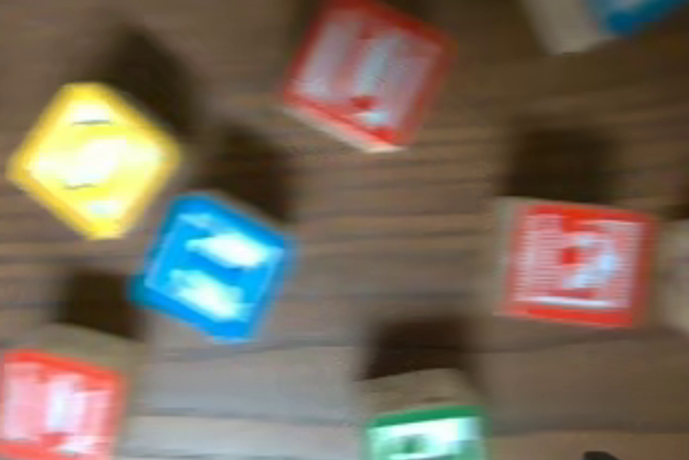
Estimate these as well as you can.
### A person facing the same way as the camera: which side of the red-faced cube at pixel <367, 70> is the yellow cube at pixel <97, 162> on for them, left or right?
left

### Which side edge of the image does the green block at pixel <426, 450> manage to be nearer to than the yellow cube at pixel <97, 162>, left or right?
right

